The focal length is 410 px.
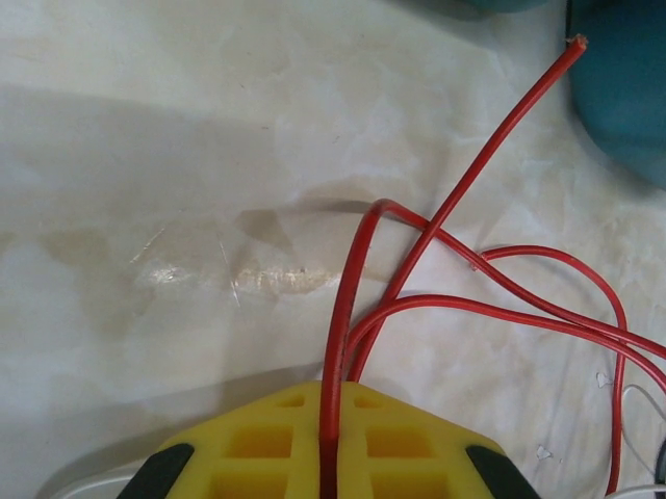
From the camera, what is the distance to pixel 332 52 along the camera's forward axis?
0.10 m

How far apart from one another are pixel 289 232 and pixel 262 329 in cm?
2.3

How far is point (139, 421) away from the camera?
79 millimetres

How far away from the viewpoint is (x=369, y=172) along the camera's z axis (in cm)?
11.0

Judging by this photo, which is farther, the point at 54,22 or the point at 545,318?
the point at 545,318

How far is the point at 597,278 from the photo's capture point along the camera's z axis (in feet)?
0.56

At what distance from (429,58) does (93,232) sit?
0.10 meters

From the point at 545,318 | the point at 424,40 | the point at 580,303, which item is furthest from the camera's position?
the point at 580,303

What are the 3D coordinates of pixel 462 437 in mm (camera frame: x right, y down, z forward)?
(22, 30, 67)

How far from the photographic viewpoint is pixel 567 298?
16.5 centimetres

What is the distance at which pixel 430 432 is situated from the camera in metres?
0.07

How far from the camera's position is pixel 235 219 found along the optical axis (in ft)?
0.29

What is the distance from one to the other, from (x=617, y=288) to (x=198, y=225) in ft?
0.64

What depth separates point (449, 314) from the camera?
12.7cm

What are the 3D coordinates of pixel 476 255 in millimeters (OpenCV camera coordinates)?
(48, 1, 130)

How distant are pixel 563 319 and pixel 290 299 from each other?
4.53 inches

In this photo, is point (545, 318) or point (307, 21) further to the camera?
point (545, 318)

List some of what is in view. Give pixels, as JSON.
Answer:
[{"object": "red strand", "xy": [344, 312]}]
